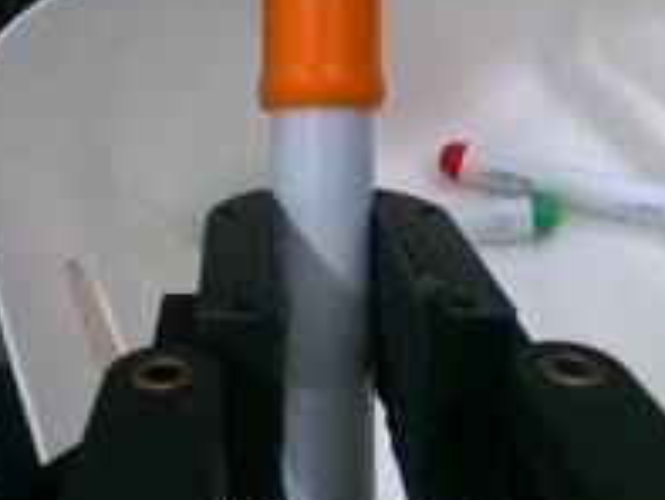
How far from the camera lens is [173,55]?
215 mm

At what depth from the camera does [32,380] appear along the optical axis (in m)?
0.14

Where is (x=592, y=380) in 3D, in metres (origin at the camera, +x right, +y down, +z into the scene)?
(0.025, 0.012, 0.074)

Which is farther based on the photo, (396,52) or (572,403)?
(396,52)

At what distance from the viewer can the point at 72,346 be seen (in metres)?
0.17

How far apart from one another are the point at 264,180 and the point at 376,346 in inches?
7.64

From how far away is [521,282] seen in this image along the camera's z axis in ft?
0.91

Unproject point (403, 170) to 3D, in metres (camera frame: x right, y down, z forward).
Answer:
(0.028, -0.032, 0.296)

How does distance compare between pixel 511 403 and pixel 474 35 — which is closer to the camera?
pixel 511 403

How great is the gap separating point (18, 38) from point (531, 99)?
7.99 inches

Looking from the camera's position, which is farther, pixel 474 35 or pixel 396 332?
pixel 474 35

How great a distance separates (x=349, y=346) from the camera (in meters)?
0.10

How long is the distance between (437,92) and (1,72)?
17.1 cm

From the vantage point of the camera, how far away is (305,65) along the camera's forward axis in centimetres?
9.6

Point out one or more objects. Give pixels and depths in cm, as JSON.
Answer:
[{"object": "green-capped marker", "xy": [514, 214], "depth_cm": 27.5}, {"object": "red-capped marker", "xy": [653, 201], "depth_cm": 26.9}, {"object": "bin", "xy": [102, 99], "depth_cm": 21.1}]

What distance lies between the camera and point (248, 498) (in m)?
0.08

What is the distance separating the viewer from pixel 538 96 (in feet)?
0.99

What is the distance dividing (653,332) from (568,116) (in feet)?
0.29
